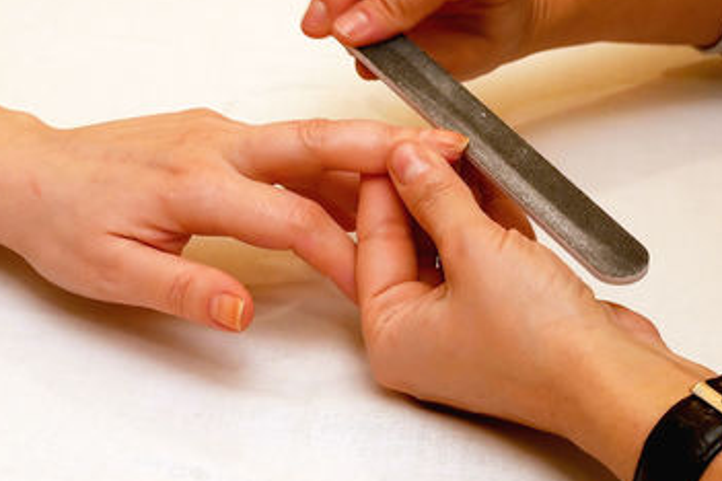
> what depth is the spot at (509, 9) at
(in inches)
24.8
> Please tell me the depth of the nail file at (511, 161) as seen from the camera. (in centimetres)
52.8
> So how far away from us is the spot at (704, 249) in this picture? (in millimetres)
585
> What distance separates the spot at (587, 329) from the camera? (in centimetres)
48.3
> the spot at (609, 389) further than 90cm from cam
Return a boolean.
False
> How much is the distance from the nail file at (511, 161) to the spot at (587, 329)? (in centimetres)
7.4
